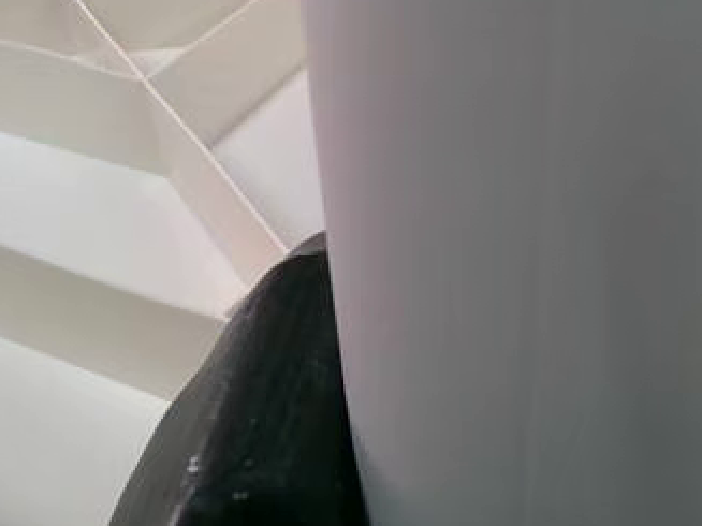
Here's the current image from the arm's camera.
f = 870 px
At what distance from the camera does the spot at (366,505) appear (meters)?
about 0.066 m
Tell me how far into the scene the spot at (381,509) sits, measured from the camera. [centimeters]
about 6.5 cm
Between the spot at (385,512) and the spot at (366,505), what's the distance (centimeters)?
about 0.2 cm
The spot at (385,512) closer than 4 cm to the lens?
no
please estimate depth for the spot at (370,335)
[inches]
about 2.3 in
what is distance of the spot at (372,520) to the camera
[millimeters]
about 66 mm
